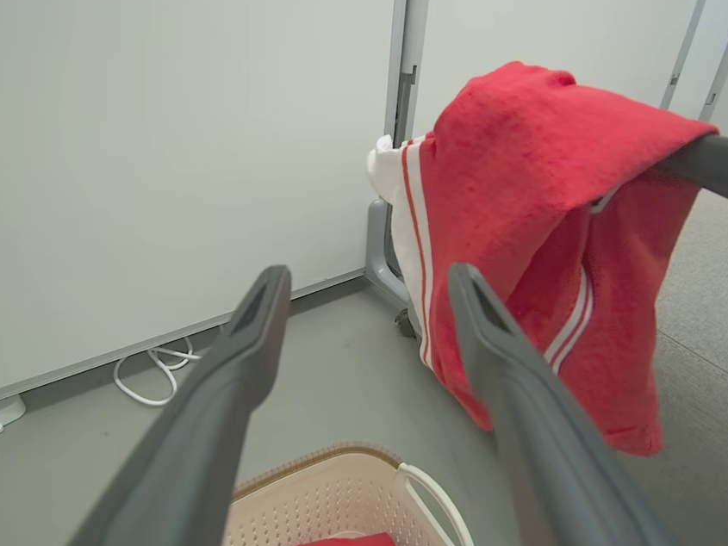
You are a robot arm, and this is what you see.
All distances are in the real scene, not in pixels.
Point (x=206, y=167) and point (x=248, y=49) are 7.3 inches apart.
Relative to the camera, point (x=71, y=147) sits at a depth of 21.1 inches.
Comparing how far point (x=80, y=76) and point (x=248, y=49) are from the camera, the nearer is point (x=80, y=76).
In this image, the depth of point (x=43, y=300) is roughly 24.0 inches.
